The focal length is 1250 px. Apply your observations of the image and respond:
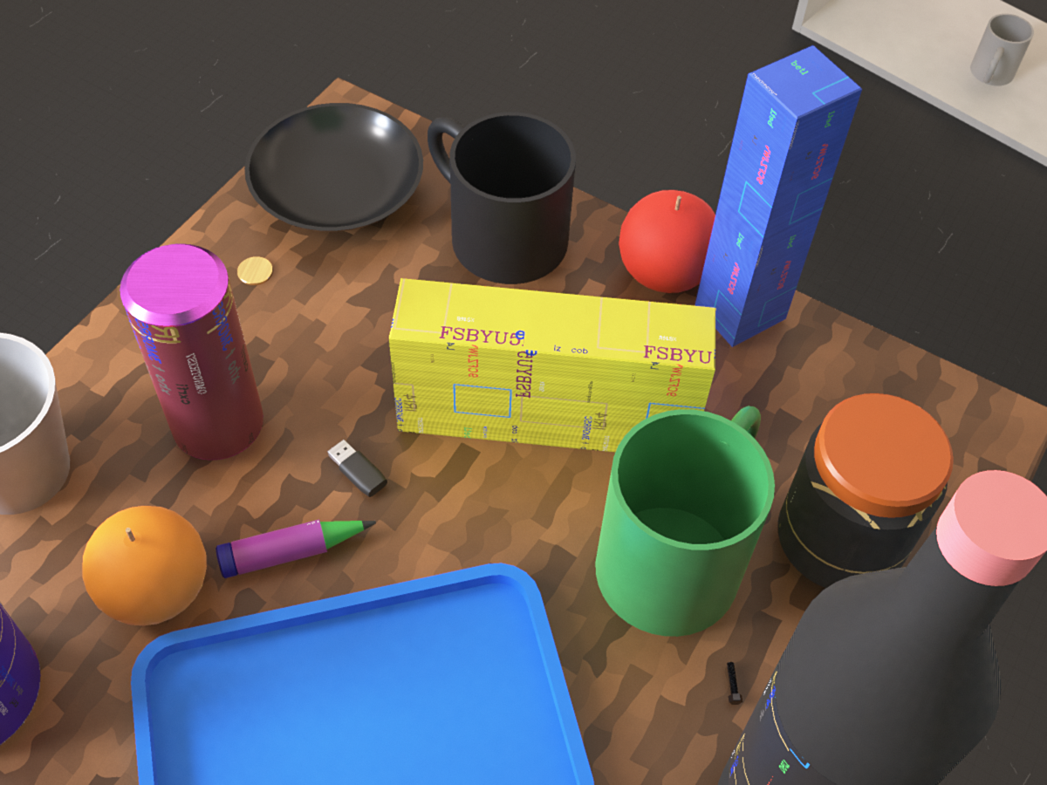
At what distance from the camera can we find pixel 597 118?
183.2cm

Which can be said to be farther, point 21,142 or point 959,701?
point 21,142

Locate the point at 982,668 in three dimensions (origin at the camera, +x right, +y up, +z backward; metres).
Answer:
(0.156, -0.094, -0.424)

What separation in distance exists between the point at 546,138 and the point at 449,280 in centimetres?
10.9

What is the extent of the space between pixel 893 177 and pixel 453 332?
128.6 centimetres

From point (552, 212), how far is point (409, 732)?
317 millimetres

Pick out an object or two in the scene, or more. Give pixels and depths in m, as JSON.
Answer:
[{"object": "coin", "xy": [255, 270], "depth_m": 0.795}, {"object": "bolt", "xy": [733, 686], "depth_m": 0.645}]

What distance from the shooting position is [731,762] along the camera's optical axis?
0.580 metres

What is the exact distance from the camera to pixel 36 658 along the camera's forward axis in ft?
2.088

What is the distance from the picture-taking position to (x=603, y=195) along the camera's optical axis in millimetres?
1744

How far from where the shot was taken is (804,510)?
648 mm

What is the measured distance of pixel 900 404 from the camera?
24.98 inches

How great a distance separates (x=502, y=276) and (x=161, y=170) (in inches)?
43.29

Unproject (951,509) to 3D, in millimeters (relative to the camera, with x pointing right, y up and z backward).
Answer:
(127, -35, -369)

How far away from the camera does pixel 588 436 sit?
2.352 ft

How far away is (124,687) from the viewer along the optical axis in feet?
2.098

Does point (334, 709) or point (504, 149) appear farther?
point (504, 149)

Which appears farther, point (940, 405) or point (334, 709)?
point (940, 405)
